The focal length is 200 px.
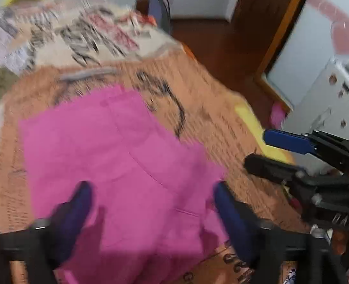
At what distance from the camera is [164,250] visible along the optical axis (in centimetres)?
14.2

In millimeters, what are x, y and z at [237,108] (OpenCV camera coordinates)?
(133, -67, 390)

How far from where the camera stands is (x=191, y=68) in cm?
42.5

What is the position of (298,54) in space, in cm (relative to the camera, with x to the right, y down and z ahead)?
(83.7, -55.3, 101.6)

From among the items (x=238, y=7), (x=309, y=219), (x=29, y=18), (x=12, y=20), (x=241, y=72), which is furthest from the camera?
(x=238, y=7)

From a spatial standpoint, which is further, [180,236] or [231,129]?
[231,129]

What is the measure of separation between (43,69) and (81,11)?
35.4cm

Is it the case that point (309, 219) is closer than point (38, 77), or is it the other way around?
point (309, 219)

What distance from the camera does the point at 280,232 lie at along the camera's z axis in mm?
75

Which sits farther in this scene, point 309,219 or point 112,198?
point 112,198

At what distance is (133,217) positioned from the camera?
160 millimetres

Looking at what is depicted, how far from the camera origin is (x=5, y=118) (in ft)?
0.734

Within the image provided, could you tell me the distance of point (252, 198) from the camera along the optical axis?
9.66 inches

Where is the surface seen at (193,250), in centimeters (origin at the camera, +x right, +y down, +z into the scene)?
(1.9, 9.2, 14.9)

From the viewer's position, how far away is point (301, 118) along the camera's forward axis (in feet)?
2.944

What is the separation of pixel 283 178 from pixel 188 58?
398 millimetres

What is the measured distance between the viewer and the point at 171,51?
1.436 feet

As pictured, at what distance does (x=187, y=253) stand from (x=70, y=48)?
454 millimetres

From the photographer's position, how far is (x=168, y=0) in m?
1.373

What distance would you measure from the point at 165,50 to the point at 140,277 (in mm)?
447

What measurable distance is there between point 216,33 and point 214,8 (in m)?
0.366

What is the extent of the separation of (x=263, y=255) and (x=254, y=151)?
0.922ft

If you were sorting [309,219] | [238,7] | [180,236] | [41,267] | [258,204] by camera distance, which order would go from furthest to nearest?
1. [238,7]
2. [258,204]
3. [180,236]
4. [309,219]
5. [41,267]
